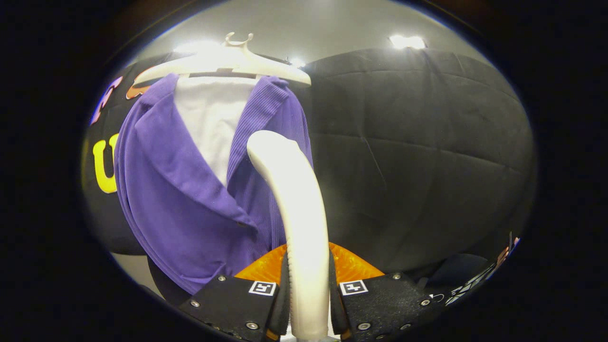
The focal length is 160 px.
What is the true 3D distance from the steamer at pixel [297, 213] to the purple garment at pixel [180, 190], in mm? about 158 millimeters
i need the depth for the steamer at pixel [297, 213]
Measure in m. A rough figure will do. about 0.11 meters
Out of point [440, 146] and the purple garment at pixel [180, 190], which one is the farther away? point [440, 146]
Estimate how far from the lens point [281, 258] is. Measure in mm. about 108 millimeters
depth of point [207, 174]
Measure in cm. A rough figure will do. about 18 centimeters
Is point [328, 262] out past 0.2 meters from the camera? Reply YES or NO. NO
